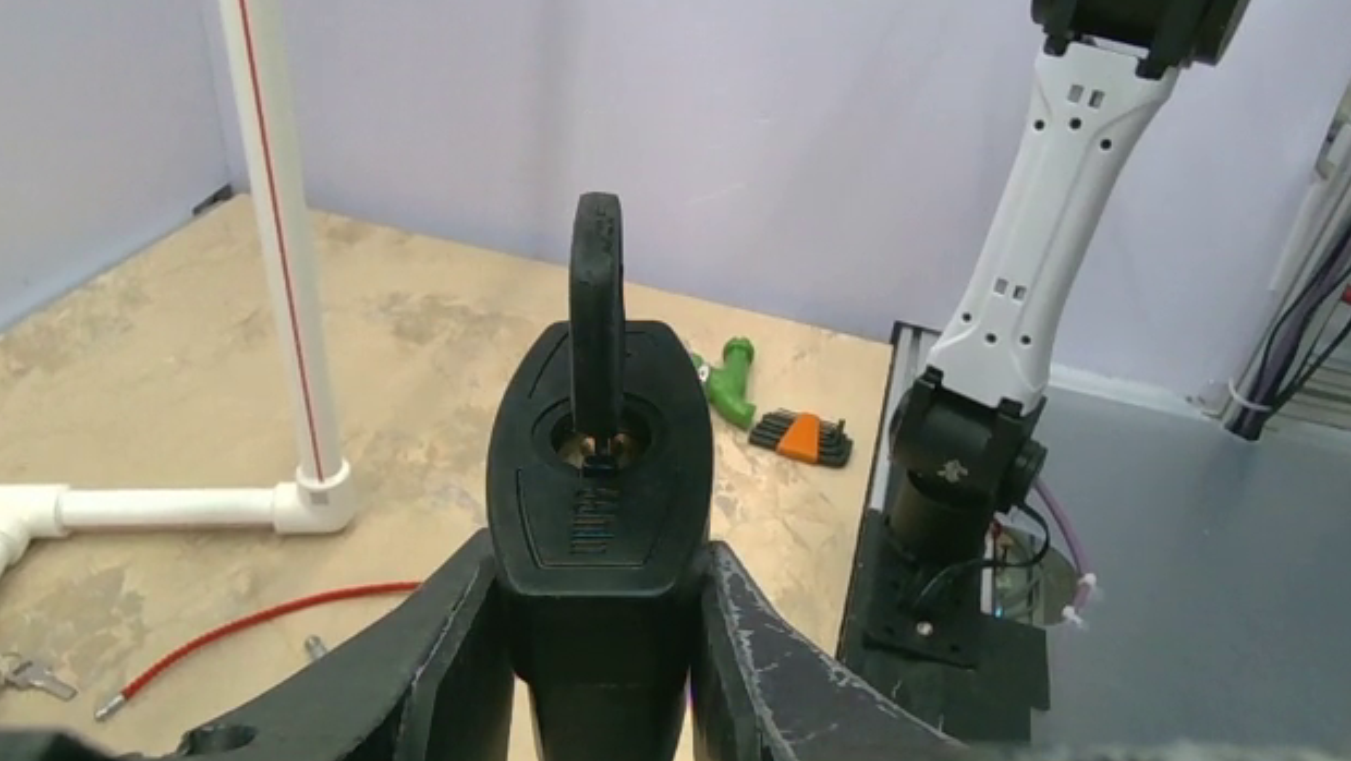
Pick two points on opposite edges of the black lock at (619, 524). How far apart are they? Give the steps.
Actual size ≈ 2.7 cm
Endpoints: (489, 512), (706, 533)
Size in the image = √((706 − 489)² + (533 − 512)²) = 218 px
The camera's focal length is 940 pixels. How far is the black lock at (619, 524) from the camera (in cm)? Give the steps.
Distance from the camera = focal length × actual size ÷ size in the image = 940 × 2.7 ÷ 218 = 11.6 cm
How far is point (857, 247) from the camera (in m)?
0.86
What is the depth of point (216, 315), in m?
0.81
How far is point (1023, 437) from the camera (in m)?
0.53
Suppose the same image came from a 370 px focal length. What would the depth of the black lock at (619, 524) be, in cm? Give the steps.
Distance from the camera = focal length × actual size ÷ size in the image = 370 × 2.7 ÷ 218 = 4.6 cm
